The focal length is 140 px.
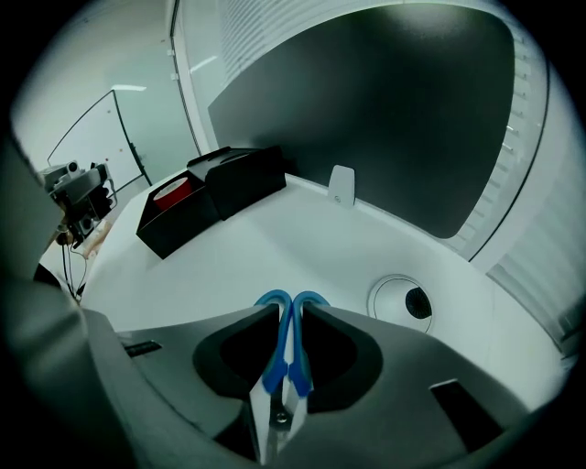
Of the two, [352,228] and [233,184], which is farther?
[233,184]

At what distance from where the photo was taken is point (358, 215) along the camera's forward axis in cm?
18.3

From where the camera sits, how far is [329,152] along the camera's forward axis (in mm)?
177

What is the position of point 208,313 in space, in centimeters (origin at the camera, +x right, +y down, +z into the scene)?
(-8.0, 7.6, 10.8)

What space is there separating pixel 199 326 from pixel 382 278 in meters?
0.15

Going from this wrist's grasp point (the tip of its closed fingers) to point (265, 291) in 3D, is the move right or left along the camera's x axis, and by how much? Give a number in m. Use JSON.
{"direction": "left", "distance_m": 0.019}

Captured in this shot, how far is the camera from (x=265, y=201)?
0.777 feet

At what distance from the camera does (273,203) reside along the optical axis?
0.23m

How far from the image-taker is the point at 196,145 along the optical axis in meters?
1.29

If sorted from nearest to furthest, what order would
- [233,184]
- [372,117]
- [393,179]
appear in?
1. [372,117]
2. [393,179]
3. [233,184]

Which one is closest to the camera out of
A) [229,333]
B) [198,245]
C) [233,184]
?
[229,333]

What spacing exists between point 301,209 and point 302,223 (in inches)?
1.29

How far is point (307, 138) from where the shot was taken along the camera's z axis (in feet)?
0.62

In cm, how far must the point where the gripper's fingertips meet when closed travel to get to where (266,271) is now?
3.9

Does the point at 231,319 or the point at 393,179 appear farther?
the point at 393,179

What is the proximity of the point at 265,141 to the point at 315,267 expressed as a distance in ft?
0.95

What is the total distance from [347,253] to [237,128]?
0.43m

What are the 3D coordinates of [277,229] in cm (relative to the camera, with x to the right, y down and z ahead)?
(-2.0, -0.6, 18.2)

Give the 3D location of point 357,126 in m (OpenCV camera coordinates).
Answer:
(0.074, -0.123, 0.127)

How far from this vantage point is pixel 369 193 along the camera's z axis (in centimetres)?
16.7

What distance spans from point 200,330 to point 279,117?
294 millimetres

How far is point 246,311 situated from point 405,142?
204mm

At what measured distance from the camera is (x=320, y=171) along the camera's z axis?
0.689 ft

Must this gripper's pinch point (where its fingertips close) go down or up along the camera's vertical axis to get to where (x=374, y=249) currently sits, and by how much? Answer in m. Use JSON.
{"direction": "up", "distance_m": 0.035}

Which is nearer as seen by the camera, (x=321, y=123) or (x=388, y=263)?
(x=388, y=263)

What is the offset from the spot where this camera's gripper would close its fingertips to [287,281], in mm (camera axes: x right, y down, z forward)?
(1, -8, 21)

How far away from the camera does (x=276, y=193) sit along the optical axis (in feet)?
0.84
